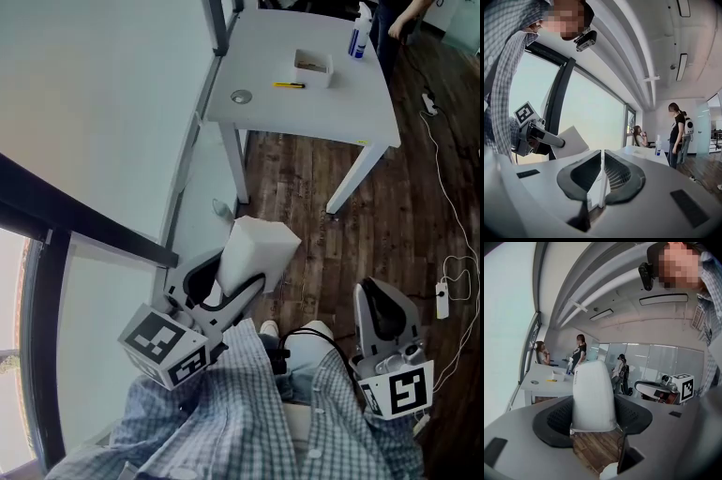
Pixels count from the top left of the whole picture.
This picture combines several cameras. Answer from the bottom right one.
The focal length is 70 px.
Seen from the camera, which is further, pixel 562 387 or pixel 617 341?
pixel 617 341

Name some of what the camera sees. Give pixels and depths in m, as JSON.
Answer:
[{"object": "packet", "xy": [594, 393], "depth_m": 0.080}, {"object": "small container", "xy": [558, 375], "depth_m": 0.599}]

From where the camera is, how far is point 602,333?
480.2 centimetres

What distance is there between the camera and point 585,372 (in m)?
0.096

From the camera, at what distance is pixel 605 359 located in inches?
164.78

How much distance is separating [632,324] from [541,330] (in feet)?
13.282

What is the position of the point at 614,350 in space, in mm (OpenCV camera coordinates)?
(671, -587, 3918)

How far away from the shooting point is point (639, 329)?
10.170ft

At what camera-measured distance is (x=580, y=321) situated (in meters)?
3.697

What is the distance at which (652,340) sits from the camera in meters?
2.652

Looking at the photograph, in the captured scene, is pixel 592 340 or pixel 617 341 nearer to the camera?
pixel 617 341

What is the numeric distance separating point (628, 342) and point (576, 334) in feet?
9.363

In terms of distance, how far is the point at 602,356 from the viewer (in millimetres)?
4441

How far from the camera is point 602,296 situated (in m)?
2.097

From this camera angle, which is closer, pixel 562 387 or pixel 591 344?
pixel 562 387

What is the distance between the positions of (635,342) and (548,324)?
11.609ft

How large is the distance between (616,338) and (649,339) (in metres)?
1.742

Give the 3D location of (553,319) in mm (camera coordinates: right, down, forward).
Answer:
(-1592, -1392, 1754)
